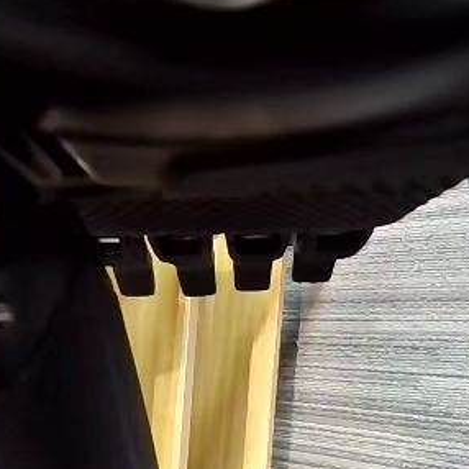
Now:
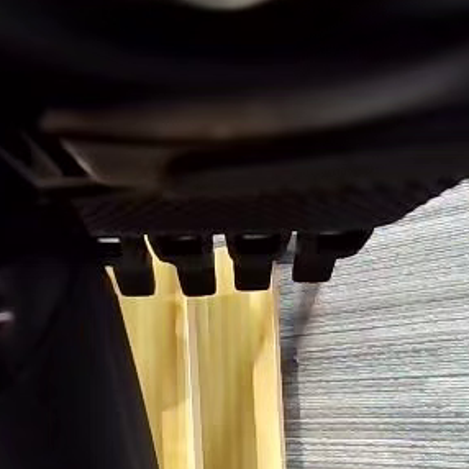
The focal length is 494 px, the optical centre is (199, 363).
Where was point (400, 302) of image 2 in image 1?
[406, 298]
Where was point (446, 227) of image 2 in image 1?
[462, 227]
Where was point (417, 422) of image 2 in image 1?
[405, 417]
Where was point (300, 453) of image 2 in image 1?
[289, 435]
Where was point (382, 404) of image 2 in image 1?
[375, 396]
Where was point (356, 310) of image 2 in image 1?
[362, 301]
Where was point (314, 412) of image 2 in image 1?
[307, 397]
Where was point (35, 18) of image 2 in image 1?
on the gripper
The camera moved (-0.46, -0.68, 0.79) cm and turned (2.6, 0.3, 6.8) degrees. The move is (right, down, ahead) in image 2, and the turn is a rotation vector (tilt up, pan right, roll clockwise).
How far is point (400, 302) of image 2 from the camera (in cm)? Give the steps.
Match in image 1: (406, 298)
Lens distortion: small
Without the rotation = (406, 298) rotated by (-2.6, -0.3, -6.8) degrees = (394, 297)
Disparity in x = 394 - 400 = -6 px, too small to triangulate
Estimated depth ~ 58.6 cm
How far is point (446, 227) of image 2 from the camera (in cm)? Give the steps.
Match in image 1: (462, 227)
Lens distortion: small
Without the rotation = (462, 227) rotated by (-2.6, -0.3, -6.8) degrees = (439, 222)
Disparity in x = 439 - 446 = -7 px, too small to triangulate
Estimated depth ~ 56.0 cm
